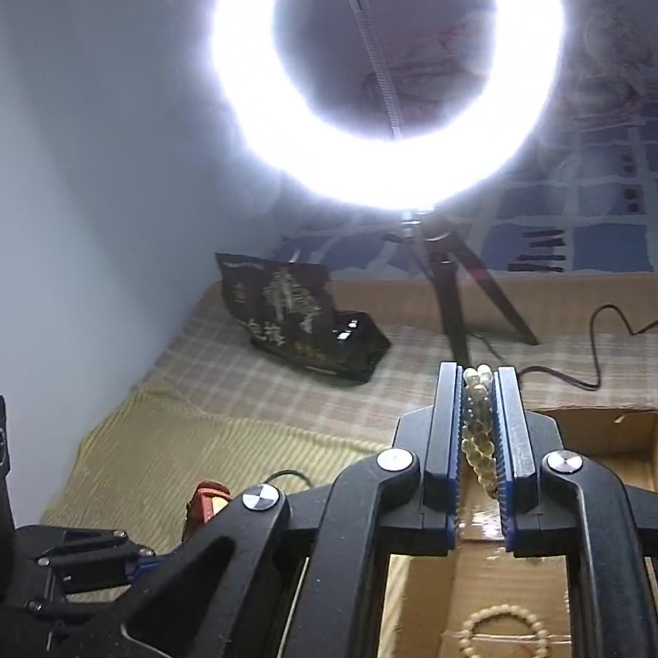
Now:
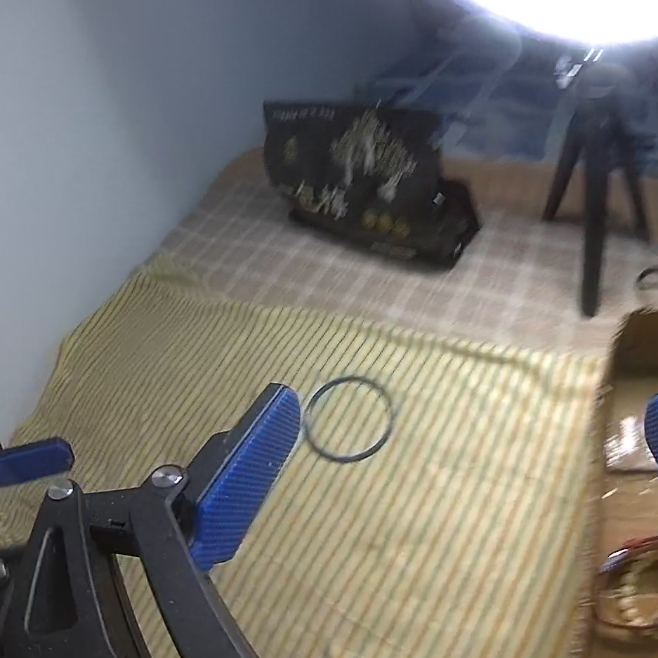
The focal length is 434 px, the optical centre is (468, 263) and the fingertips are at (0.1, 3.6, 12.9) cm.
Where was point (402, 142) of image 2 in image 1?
[308, 291]
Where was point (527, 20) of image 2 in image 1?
[354, 198]
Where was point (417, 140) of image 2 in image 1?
[317, 288]
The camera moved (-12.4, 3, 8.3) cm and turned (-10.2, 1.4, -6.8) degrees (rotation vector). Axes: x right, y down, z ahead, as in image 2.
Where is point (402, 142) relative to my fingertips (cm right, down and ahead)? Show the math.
In image 1: (308, 291)
Lens distortion: too large to triangulate
Depth by eye ≈ 34.9 cm
Right of the camera ≈ -5.5 cm
Down from the camera ≈ -10.0 cm
From the fingertips = (right, down, depth) - fingertips = (-5.5, -10.0, 34.9) - (0.1, 3.6, 12.9) = (-5.6, -13.6, 22.0) cm
Would the fingertips close on that exact spot? no
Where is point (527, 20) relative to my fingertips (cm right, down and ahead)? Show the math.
In image 1: (354, 198)
Lens distortion: large, but it has little effect on this depth
Corrected for the turn = (354, 198) rotated by (10.2, -1.4, 6.8) degrees = (351, 101)
Disparity in x = 351 - 527 = -176 px
Pixels from centre = 351 - 468 = -117 px
Depth = (focal length × move right - pixels from centre × move ahead) / disparity = (434 × (-12.4) - (-117) × 8.3) / (-176) = (-5381.6 - (-971.1)) / (-176) = -4410.5 / (-176) = 25.1 cm
Right of the camera ≈ 3.8 cm
Down from the camera ≈ -15.9 cm
From the fingertips = (right, down, depth) - fingertips = (3.8, -15.9, 25.1) - (0.1, 3.6, 12.9) = (3.7, -19.5, 12.2) cm
Would the fingertips close on that exact spot? no
